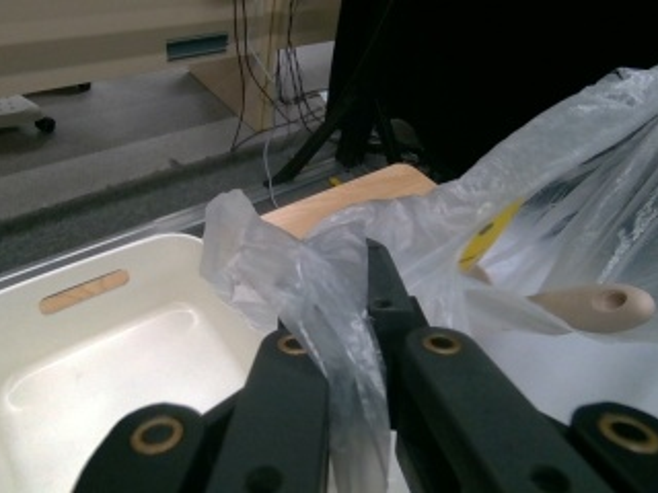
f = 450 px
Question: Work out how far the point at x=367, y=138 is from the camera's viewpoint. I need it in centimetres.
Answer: Approximately 167.5 cm.

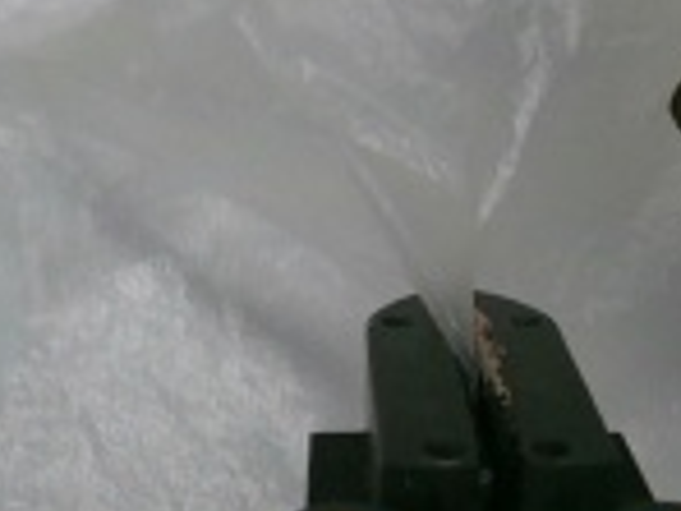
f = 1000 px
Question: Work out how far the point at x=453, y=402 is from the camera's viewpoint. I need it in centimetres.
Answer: Approximately 8.4 cm.

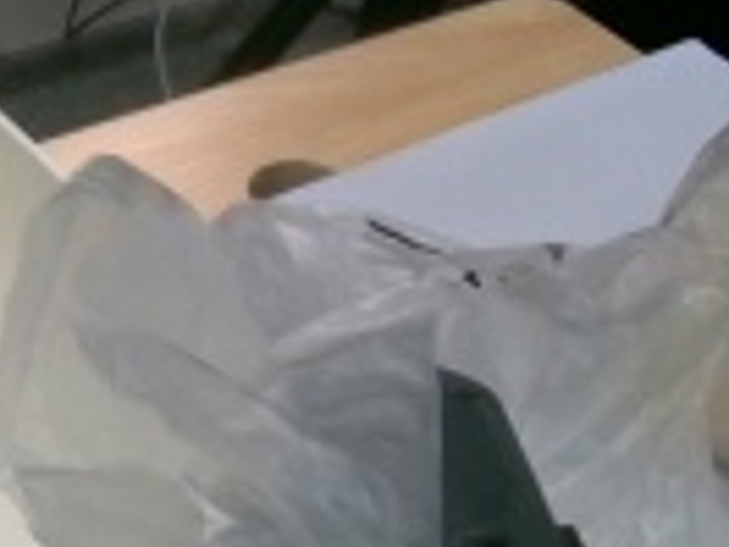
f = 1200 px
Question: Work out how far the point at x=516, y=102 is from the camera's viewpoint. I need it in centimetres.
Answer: Approximately 62.9 cm.

